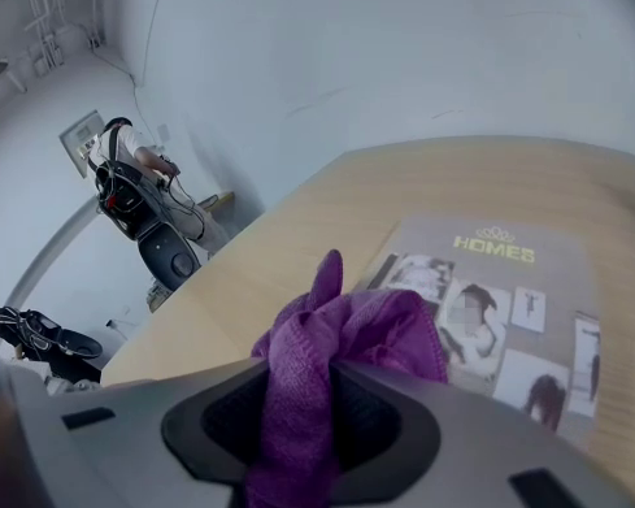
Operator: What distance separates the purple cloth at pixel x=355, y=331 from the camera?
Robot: 11.1 cm
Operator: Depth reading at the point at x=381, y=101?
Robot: 51.2 cm
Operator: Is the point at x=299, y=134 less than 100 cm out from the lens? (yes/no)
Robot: Yes
